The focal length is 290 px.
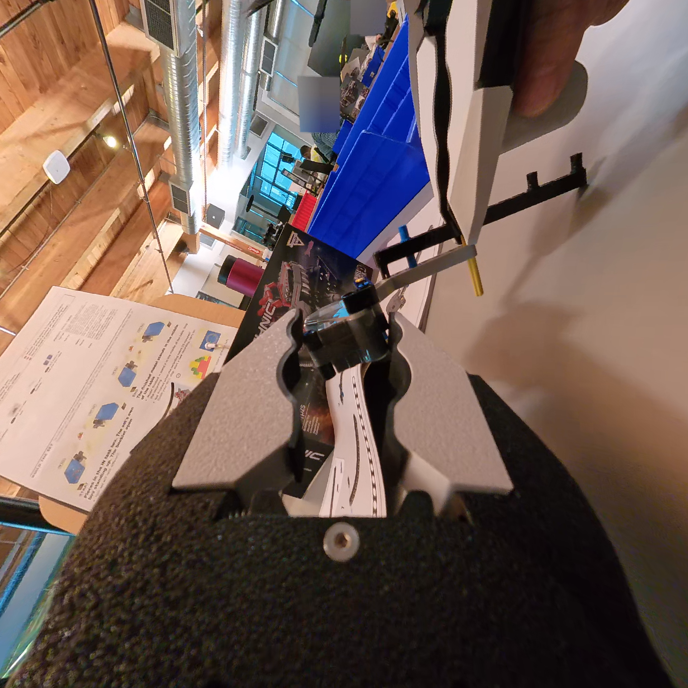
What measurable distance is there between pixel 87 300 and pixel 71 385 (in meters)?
0.152

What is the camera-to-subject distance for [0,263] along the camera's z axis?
3.092m

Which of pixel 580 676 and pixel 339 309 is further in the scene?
pixel 339 309

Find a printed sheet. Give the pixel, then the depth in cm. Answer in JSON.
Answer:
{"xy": [93, 372], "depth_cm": 43.3}

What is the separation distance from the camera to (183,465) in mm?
66

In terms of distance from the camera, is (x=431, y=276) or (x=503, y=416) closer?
(x=503, y=416)

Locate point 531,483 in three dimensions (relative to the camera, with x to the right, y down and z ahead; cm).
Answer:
(4.1, 3.1, 6.3)

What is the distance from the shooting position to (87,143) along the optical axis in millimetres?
3515

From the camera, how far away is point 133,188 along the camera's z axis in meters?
4.166

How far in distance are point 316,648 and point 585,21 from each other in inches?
7.71

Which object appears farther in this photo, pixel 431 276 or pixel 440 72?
pixel 431 276

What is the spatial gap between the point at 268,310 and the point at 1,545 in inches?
272.53

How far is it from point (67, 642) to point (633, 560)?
13.9cm

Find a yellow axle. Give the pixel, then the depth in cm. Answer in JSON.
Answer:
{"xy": [473, 271], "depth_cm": 16.5}

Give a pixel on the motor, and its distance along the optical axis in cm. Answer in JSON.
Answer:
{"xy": [346, 346], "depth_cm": 12.8}

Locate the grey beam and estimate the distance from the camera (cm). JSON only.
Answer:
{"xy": [428, 266], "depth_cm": 15.9}

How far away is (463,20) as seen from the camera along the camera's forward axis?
0.112m

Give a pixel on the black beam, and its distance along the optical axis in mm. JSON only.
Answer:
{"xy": [521, 202], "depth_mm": 153}

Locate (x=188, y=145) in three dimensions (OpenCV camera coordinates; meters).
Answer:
(-2.267, -2.887, 4.202)

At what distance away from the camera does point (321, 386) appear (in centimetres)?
32.8

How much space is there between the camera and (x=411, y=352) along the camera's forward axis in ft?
0.341

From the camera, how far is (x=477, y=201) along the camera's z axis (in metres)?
0.138
